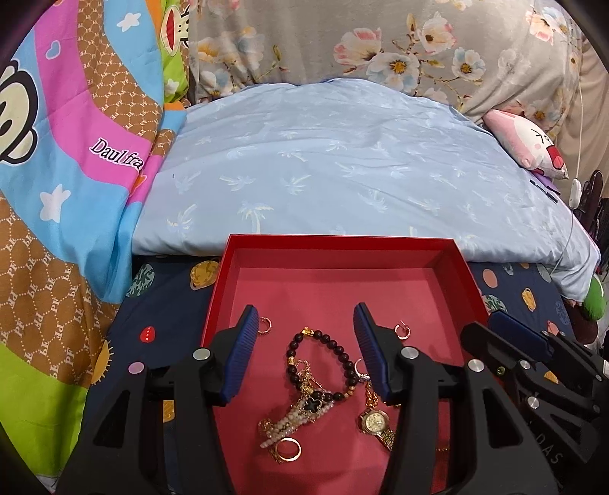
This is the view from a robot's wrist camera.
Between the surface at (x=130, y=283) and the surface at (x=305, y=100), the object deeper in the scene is the surface at (x=305, y=100).
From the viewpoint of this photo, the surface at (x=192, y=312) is 0.210 m away.
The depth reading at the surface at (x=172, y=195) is 0.277 m.
